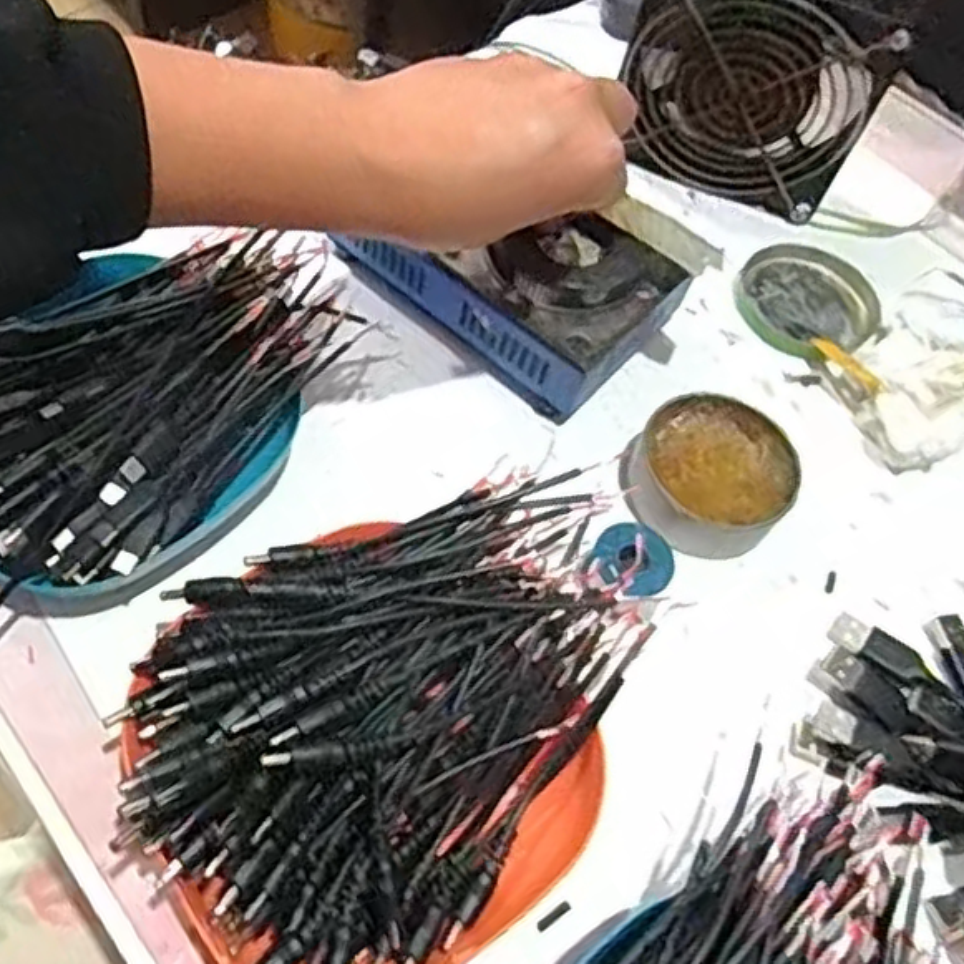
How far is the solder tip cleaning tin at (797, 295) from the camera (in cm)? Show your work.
Edges: (734, 302), (880, 303)
Actual span ≈ 7.2 cm
Span in the image = √((880 - 734)² + (303 - 302)²) = 146 px
Focal length ≈ 980 px
Depth = focal length · actual span / span in the image = 980 · 7.2 / 146 = 48.3 cm
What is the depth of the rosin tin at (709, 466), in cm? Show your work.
Edges: (647, 419), (778, 523)
Actual span ≈ 7.0 cm
Span in the image = √((778 - 647)² + (523 - 419)²) = 167 px
Depth = focal length · actual span / span in the image = 980 · 7.0 / 167 = 41.1 cm
